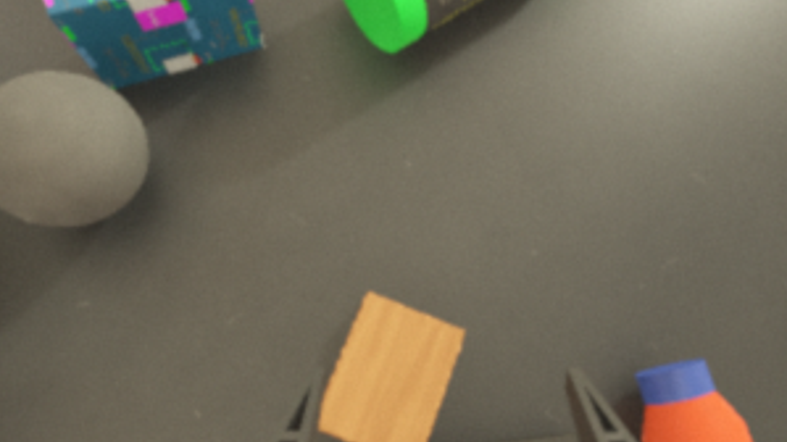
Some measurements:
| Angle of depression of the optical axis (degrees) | 73 |
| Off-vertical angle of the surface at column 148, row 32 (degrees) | 0 |
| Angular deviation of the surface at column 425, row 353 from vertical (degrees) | 90 |
